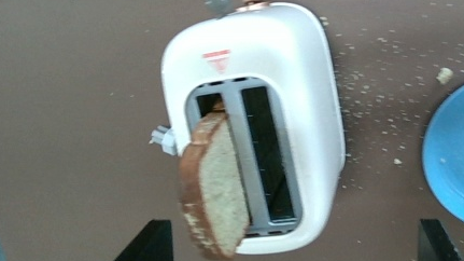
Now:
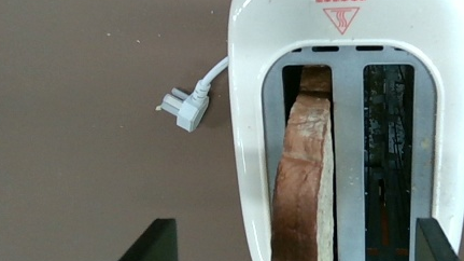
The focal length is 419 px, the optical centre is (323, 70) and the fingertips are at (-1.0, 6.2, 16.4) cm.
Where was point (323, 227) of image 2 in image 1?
[217, 183]
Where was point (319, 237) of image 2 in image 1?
[206, 184]
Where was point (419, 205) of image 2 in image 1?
[289, 171]
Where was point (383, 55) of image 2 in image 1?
[248, 82]
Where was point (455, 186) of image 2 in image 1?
[308, 156]
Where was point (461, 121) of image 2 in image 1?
[301, 115]
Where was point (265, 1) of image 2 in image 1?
[177, 61]
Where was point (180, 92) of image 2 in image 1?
[163, 127]
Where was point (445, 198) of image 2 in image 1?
[301, 164]
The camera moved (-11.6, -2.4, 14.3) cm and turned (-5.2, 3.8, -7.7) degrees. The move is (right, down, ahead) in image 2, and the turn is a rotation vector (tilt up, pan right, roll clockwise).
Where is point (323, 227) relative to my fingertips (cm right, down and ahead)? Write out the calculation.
Same point in image 1: (217, 183)
Lens distortion: small
Without the rotation = (217, 183) rotated by (5.2, -3.8, 7.7) degrees = (177, 128)
Disparity in x = 177 − 323 = -146 px
Pixels from centre = 177 − 323 = -146 px
Depth = (focal length × move right − pixels from centre × move ahead) ÷ disparity = (419 × (-11.6) − (-146) × 14.3) ÷ (-146) = (-4860.4 − (-2087.8)) ÷ (-146) = -2772.6 ÷ (-146) = 19.0 cm
Right of the camera = (x − centre x) × depth ÷ focal length = (323 − 323) × 19.0 ÷ 419 = 0.0 cm
Down from the camera = (y − centre y) × depth ÷ focal length = (227 − 70) × 19.0 ÷ 419 = 7.1 cm
From the fingertips = (right, down, depth) − fingertips = (0.0, 7.1, 19.0) − (-1.0, 6.2, 16.4) = (1.0, 0.9, 2.6) cm
Would closing now pinch that exact spot? no
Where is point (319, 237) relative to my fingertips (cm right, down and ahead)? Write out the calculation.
Same point in image 1: (206, 184)
Lens distortion: small
Without the rotation = (206, 184) rotated by (5.2, -3.8, 7.7) degrees = (166, 128)
Disparity in x = 166 − 319 = -153 px
Pixels from centre = 166 − 323 = -157 px
Depth = (focal length × move right − pixels from centre × move ahead) ÷ disparity = (419 × (-11.6) − (-157) × 14.3) ÷ (-153) = (-4860.4 − (-2245.1)) ÷ (-153) = -2615.3 ÷ (-153) = 17.1 cm
Right of the camera = (x − centre x) × depth ÷ focal length = (319 − 323) × 17.1 ÷ 419 = -0.2 cm
Down from the camera = (y − centre y) × depth ÷ focal length = (237 − 70) × 17.1 ÷ 419 = 6.8 cm
From the fingertips = (right, down, depth) − fingertips = (-0.2, 6.8, 17.1) − (-1.0, 6.2, 16.4) = (0.8, 0.6, 0.7) cm
Would closing now pinch that exact spot? maybe
